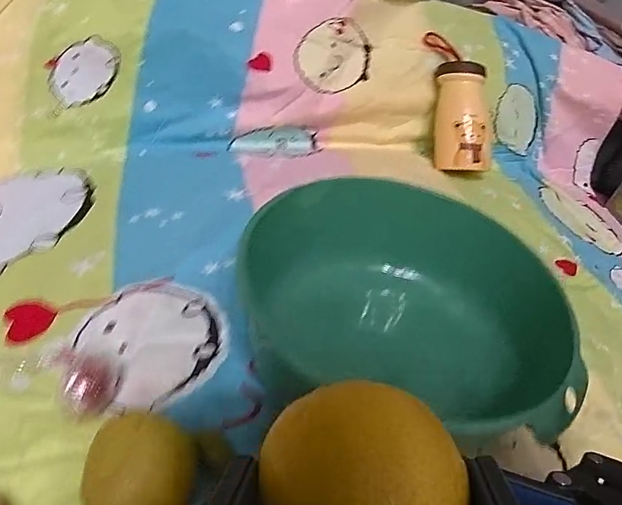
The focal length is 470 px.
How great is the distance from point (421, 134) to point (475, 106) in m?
0.089

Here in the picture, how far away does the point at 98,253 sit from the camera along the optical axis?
33.9 centimetres

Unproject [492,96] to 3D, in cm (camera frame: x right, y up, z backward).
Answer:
(24.1, 22.7, -59.0)

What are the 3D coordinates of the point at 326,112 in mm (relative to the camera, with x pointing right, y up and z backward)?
(15, 164, -528)

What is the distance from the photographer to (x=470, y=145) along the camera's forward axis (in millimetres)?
517

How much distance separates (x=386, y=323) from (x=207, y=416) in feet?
0.471

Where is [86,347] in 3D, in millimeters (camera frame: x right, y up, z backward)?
(-145, -53, -270)

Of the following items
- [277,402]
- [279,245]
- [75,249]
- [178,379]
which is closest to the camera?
[277,402]

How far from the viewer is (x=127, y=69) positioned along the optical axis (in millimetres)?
449

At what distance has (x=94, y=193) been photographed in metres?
0.396

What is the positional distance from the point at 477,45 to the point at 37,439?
0.649 metres

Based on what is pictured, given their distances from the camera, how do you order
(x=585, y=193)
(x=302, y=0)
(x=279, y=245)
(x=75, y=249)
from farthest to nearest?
1. (x=585, y=193)
2. (x=302, y=0)
3. (x=75, y=249)
4. (x=279, y=245)

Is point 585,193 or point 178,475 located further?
point 585,193

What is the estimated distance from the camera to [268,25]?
488 mm

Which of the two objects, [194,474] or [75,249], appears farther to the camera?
[75,249]

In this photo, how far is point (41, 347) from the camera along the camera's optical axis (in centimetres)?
26.3

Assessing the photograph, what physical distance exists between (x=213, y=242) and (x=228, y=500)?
0.955ft

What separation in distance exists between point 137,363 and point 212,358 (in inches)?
1.87

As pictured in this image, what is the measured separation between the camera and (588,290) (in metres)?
0.423

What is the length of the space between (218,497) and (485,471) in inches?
2.44

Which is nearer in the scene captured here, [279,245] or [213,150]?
[279,245]

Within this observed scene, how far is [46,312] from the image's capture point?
0.286m

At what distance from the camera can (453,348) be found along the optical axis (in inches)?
12.52
